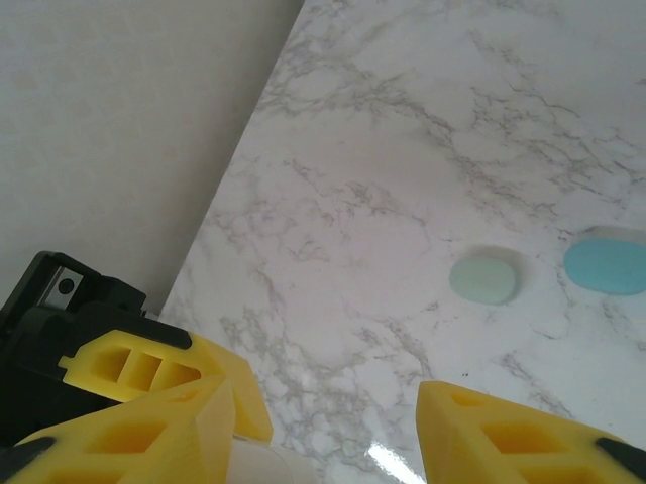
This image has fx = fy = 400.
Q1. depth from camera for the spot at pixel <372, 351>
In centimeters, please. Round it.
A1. 43

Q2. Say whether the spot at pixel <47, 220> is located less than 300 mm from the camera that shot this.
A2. no

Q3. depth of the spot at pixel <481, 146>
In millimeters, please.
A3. 421

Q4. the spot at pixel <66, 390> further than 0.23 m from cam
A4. no

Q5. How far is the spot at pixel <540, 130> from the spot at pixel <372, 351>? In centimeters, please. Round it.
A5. 28

